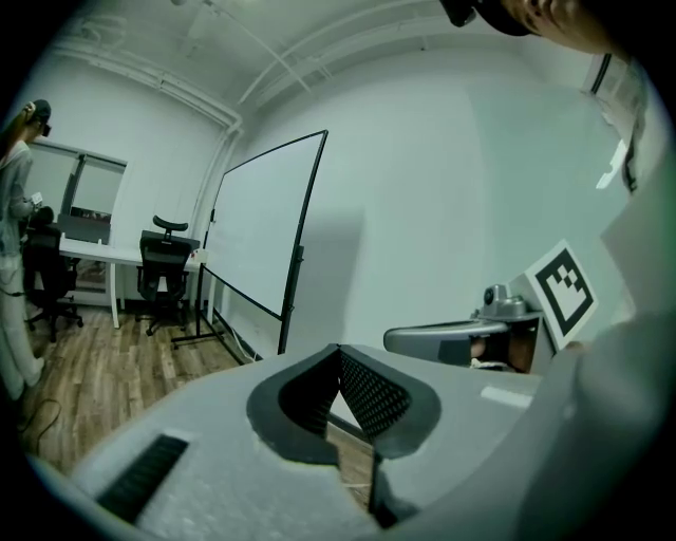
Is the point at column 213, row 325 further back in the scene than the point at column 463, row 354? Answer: yes
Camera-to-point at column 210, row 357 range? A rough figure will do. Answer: 4 ft
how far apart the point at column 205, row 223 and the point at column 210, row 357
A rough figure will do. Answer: 6 ft
